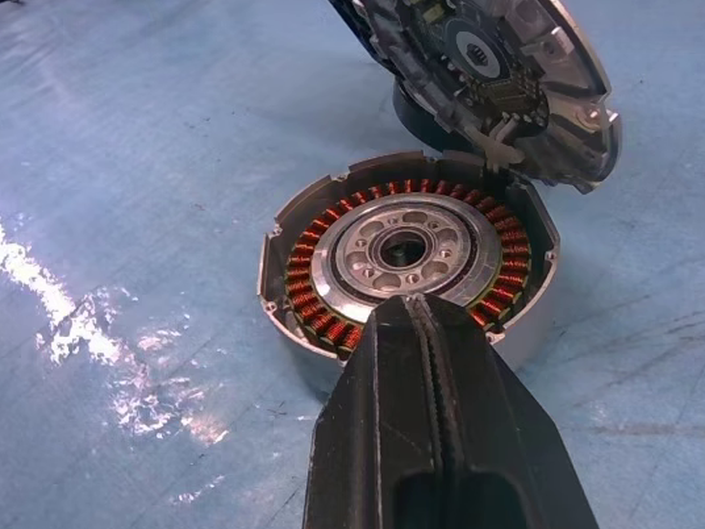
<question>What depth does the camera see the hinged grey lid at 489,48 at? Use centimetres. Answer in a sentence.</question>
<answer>From where the picture was taken, the hinged grey lid at 489,48 is about 13.3 centimetres away.</answer>
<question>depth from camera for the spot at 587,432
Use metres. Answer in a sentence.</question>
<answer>From the lens, the spot at 587,432 is about 0.144 metres away.</answer>
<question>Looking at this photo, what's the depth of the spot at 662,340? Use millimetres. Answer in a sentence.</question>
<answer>Looking through the camera, the spot at 662,340 is about 157 millimetres away.</answer>
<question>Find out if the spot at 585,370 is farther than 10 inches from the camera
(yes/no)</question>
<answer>no</answer>
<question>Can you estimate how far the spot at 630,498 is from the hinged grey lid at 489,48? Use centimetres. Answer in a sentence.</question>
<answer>The distance of the hinged grey lid at 489,48 from the spot at 630,498 is about 11.9 centimetres.</answer>
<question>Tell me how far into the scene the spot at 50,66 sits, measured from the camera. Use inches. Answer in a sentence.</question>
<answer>The spot at 50,66 lies at roughly 17.2 inches from the camera.</answer>
